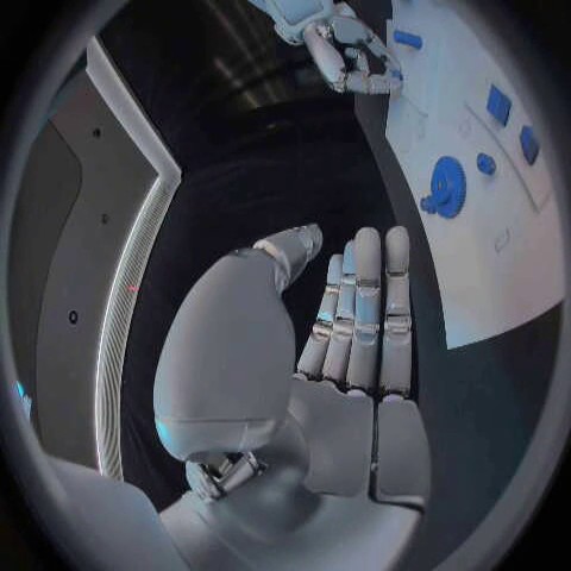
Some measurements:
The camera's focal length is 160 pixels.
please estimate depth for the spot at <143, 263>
The depth is 88.1 centimeters.
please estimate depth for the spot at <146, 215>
The depth is 88.8 centimeters.
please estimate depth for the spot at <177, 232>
The depth is 88.4 centimeters.
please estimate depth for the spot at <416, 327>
The depth is 25.5 centimeters.
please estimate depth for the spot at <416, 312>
The depth is 25.6 centimeters.
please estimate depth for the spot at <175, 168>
The depth is 103.4 centimeters.
